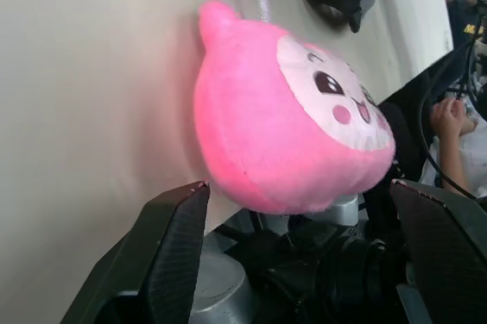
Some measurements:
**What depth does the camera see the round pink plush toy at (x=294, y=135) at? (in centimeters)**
11.5

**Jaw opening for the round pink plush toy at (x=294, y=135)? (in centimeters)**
8.7

